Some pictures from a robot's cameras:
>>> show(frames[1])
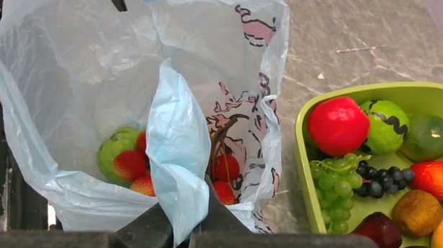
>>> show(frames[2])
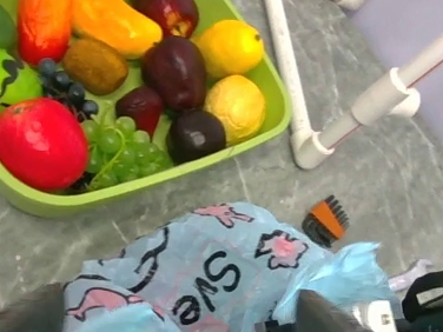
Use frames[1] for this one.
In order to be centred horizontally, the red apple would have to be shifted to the left.
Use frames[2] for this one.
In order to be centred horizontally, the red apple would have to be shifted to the right.
